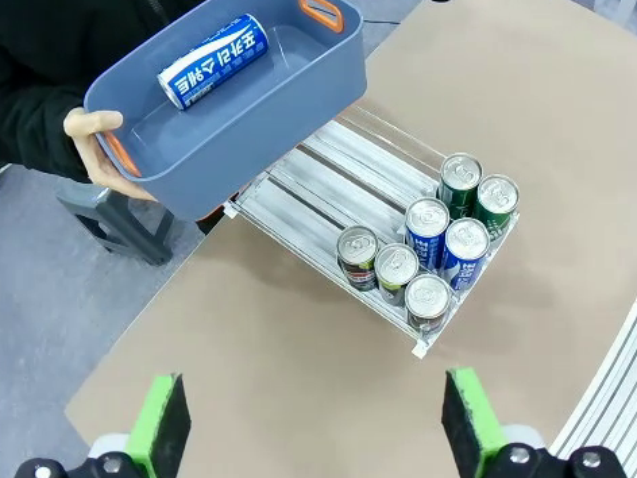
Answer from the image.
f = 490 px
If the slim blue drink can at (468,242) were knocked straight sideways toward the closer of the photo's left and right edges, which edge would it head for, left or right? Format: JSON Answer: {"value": "right"}
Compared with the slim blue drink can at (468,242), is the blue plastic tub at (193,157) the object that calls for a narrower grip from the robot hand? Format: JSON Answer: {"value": "no"}
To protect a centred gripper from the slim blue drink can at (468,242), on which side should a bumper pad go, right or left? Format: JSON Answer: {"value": "right"}
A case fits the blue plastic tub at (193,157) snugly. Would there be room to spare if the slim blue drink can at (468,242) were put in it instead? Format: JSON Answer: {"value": "yes"}
